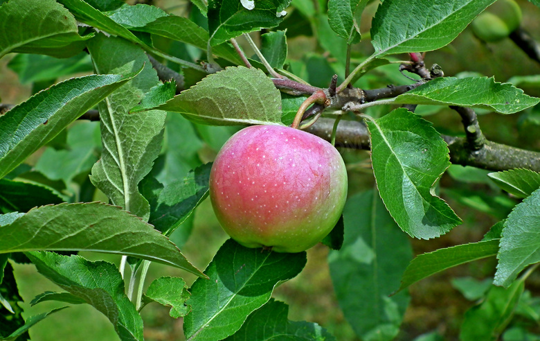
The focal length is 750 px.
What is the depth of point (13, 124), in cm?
37.3
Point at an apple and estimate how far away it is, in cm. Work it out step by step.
Pixel: (277, 188)
Edges: (210, 177), (345, 197)
Size in pixels = √((345 - 210)² + (197 - 177)²) = 136 px
Physical size ≈ 6.9 cm
Distance from the camera = focal length × physical size / size in pixels = 750 × 6.9 / 136 = 38.1 cm
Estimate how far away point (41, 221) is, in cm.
32.6
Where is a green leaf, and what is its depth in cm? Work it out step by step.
Pixel: (125, 127)
Edges: (122, 39), (132, 213)
Size in pixels = √((132 - 122)² + (213 - 39)²) = 174 px
Physical size ≈ 9.4 cm
Distance from the camera = focal length × physical size / size in pixels = 750 × 9.4 / 174 = 40.5 cm
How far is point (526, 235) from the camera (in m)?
0.37
